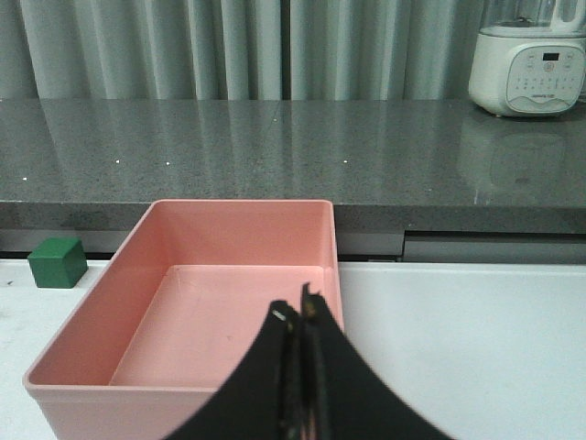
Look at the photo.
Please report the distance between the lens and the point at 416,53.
The depth is 118.2 cm.
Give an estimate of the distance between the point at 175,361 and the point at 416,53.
Just about 100.8 cm.
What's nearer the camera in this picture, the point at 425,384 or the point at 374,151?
Closer: the point at 425,384
